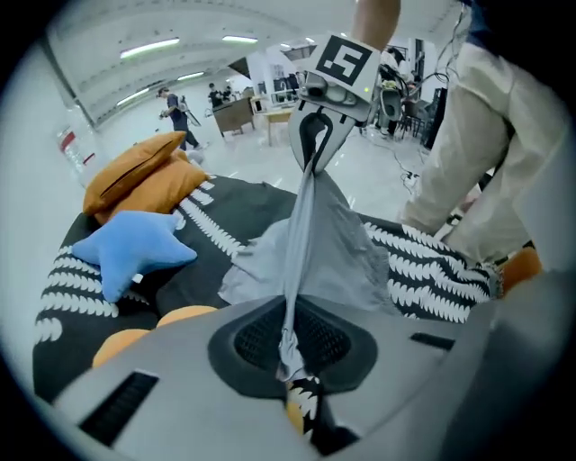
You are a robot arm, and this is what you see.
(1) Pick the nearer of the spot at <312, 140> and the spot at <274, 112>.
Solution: spot at <312, 140>
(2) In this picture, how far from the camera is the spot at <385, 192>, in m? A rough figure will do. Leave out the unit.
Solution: 1.05
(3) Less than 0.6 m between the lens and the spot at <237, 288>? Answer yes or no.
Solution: Yes.
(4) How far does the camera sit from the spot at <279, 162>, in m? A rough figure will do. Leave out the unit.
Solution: 1.61
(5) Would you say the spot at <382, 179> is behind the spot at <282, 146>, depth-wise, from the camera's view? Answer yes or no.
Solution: No.
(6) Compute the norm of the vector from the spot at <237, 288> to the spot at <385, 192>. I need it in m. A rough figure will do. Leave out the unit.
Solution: 1.35
